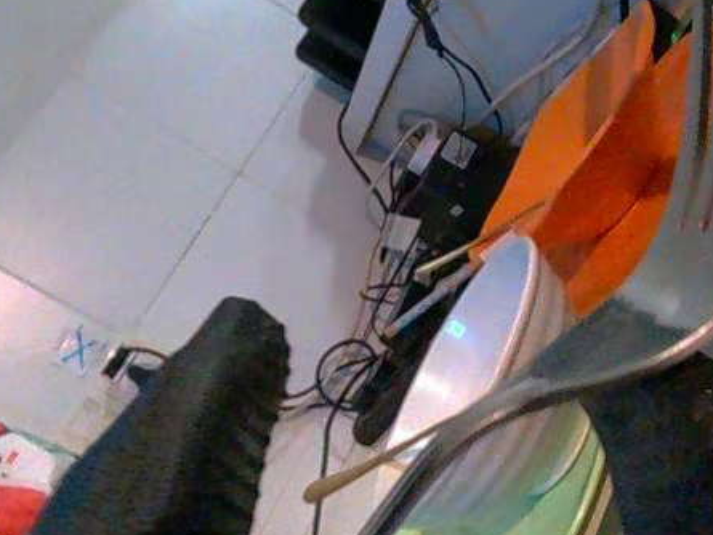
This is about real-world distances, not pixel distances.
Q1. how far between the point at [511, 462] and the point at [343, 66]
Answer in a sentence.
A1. From the point at [511, 462] to the point at [343, 66] it is 71.6 cm.

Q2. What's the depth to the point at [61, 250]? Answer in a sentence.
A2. The z-distance from the camera to the point at [61, 250] is 85.6 cm.

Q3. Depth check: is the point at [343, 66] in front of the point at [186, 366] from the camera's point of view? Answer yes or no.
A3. No

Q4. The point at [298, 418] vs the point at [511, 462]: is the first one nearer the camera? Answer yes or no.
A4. No

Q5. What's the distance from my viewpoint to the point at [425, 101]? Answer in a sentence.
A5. The point at [425, 101] appears at a camera distance of 78.8 cm.

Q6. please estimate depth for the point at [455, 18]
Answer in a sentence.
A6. In this image, the depth of the point at [455, 18] is roughly 61.9 cm.

